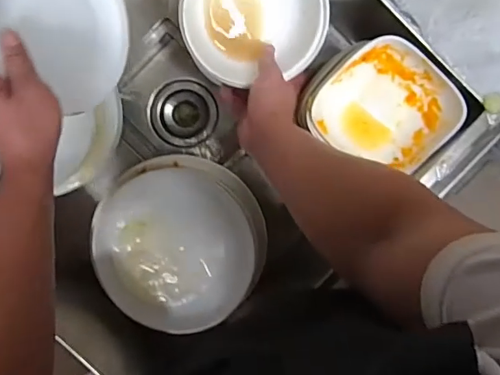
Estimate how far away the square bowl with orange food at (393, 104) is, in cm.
57.3
